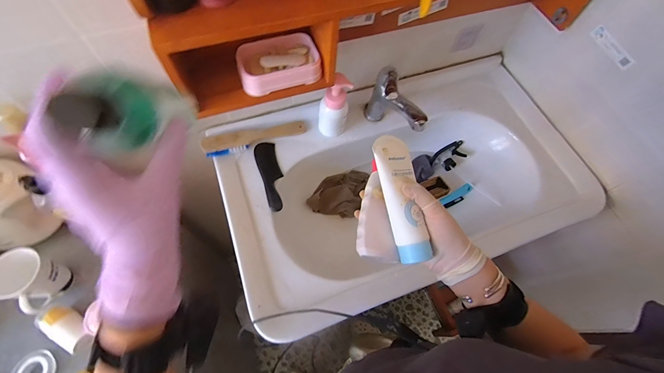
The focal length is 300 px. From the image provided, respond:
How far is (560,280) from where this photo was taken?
0.832 meters

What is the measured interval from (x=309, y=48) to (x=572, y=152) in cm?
67.5

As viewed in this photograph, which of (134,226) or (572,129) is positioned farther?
(572,129)

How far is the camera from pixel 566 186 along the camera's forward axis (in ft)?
2.376

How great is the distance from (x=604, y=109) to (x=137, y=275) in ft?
2.926

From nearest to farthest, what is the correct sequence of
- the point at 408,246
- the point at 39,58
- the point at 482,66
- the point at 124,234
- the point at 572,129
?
the point at 124,234 → the point at 408,246 → the point at 39,58 → the point at 572,129 → the point at 482,66

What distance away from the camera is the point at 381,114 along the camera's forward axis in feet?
2.545

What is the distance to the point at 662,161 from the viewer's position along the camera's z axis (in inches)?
23.15

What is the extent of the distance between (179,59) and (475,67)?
724mm

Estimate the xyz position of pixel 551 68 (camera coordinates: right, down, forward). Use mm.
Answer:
(530, -284, 730)

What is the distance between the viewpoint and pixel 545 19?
68.8 cm

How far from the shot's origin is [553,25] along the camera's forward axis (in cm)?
68.0

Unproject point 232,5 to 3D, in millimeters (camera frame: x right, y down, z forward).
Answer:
(-134, -246, 411)

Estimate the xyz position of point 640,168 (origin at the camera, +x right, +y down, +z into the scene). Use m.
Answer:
(0.634, -0.037, 0.622)

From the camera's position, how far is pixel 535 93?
0.791 meters

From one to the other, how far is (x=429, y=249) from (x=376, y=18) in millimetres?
460

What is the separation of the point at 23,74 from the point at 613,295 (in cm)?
125.0

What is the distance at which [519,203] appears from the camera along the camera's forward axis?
2.449 feet

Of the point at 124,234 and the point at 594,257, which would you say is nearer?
the point at 124,234

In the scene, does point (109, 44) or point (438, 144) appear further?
point (438, 144)

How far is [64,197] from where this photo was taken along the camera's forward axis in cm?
20.8

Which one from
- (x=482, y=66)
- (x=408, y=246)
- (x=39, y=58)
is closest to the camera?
(x=408, y=246)

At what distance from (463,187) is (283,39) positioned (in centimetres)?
56.4
